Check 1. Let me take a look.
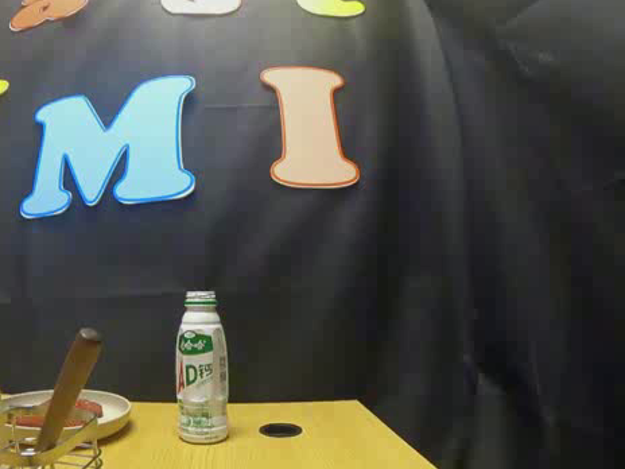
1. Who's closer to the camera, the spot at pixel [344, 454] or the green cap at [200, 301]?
It looks like the spot at pixel [344, 454] is nearer.
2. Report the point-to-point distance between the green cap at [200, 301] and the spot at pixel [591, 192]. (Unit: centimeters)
Somewhere around 56.9 centimeters.
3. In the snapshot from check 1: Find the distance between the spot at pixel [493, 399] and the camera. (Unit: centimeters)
The depth is 69.2 centimeters.
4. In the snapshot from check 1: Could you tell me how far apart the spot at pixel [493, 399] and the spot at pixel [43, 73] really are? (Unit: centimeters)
approx 116.6 centimeters
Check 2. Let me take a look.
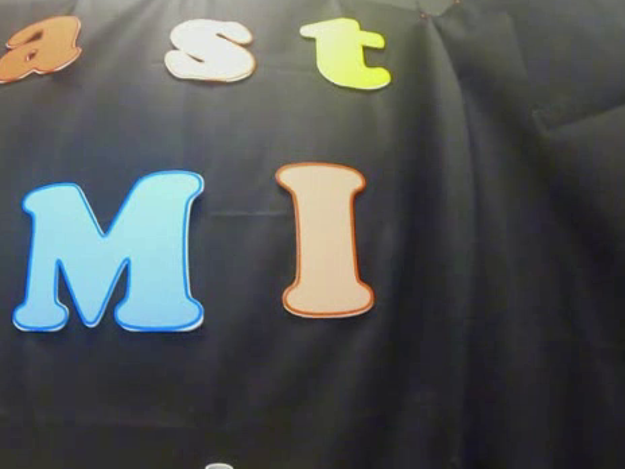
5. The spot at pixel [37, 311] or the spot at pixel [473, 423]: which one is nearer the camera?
The spot at pixel [37, 311] is closer to the camera.
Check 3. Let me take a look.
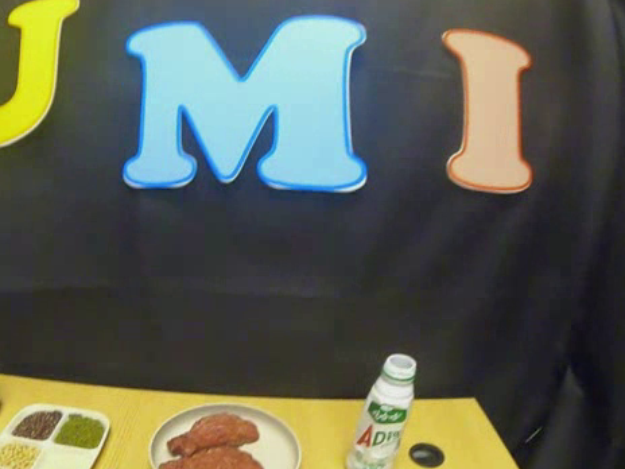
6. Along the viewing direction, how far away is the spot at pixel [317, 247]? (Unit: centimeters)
64.8 centimeters from the camera.
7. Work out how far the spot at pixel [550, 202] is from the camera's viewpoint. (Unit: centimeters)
It's 67.7 centimeters away.
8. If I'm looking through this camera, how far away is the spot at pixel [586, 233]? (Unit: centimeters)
Approximately 70.1 centimeters.
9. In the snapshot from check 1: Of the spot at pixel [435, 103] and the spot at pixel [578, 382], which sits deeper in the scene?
It would be the spot at pixel [435, 103].
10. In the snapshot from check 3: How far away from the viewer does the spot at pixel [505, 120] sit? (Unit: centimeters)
Close to 63.5 centimeters.
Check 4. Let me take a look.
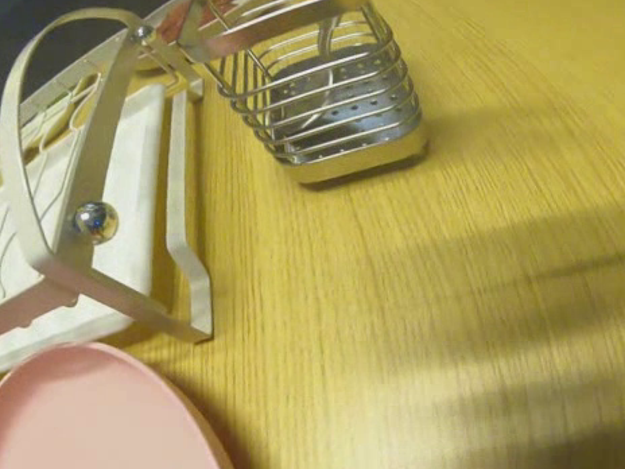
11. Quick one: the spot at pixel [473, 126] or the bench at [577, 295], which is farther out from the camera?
It would be the spot at pixel [473, 126].
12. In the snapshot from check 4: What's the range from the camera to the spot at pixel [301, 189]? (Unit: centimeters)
21.3 centimeters from the camera.
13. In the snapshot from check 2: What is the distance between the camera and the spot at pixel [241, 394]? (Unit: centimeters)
Estimated at 65.2 centimeters.
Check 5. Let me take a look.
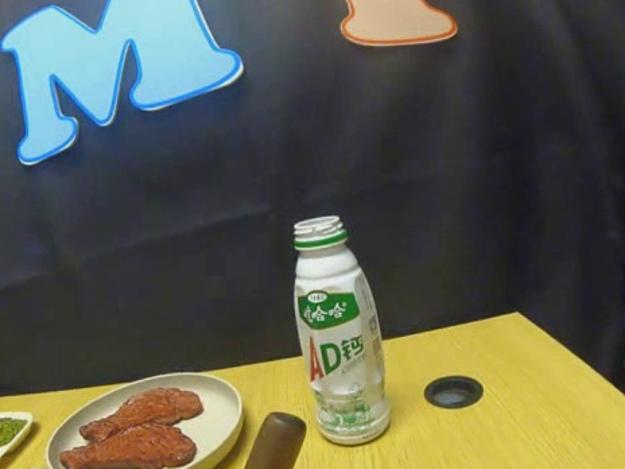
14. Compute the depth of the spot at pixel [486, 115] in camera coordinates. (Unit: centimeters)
I'd say 53.1 centimeters.
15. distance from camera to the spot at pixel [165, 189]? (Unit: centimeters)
Close to 52.3 centimeters.
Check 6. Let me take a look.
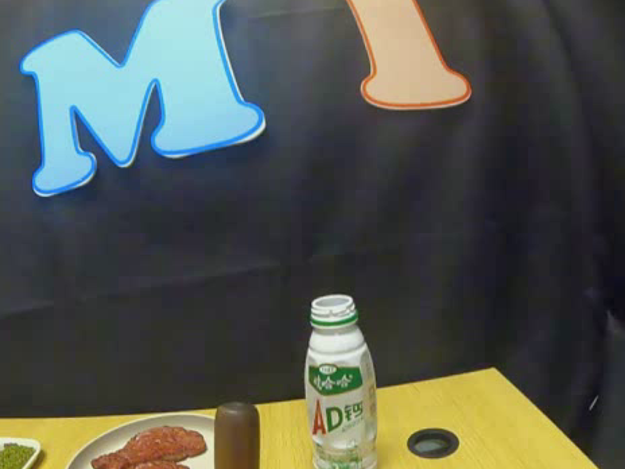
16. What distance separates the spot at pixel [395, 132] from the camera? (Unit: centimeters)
56.3 centimeters from the camera.
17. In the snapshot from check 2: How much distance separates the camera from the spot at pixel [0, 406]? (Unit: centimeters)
56.1 centimeters, roughly.
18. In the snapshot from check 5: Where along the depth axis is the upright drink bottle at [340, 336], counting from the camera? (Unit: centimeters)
The camera is 30.0 centimeters from the upright drink bottle at [340, 336].
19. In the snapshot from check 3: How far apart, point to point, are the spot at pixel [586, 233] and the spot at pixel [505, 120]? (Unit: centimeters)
Best guess: 27.9 centimeters.
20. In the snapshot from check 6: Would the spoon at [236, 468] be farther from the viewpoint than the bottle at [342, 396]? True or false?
False
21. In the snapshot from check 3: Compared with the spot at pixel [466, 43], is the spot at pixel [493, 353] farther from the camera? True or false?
True
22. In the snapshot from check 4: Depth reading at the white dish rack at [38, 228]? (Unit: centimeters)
11.4 centimeters from the camera.
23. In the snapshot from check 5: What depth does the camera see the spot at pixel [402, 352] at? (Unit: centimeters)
The spot at pixel [402, 352] sits about 49.3 centimeters away.
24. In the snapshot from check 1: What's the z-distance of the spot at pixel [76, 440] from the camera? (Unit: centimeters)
It's roughly 20.3 centimeters from the lens.
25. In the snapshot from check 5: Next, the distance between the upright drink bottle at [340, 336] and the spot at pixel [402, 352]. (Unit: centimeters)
Roughly 22.4 centimeters.
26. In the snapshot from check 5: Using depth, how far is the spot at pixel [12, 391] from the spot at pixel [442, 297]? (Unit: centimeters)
About 66.7 centimeters apart.
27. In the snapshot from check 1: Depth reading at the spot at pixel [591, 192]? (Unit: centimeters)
55.0 centimeters from the camera.
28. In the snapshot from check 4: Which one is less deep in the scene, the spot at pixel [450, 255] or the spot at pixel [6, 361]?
That's the spot at pixel [450, 255].
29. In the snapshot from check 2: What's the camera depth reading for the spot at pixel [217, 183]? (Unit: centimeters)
The depth is 74.1 centimeters.
